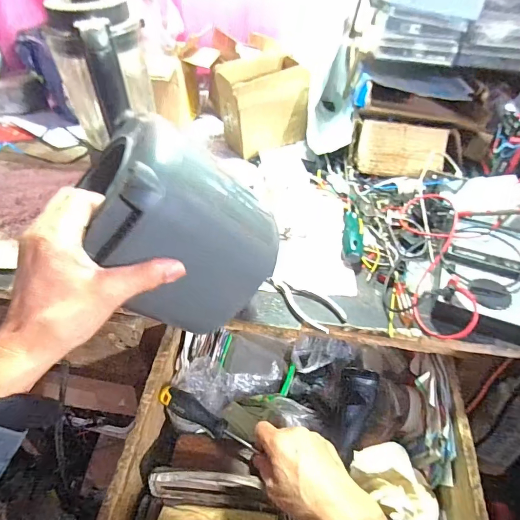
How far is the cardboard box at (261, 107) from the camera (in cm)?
73.0
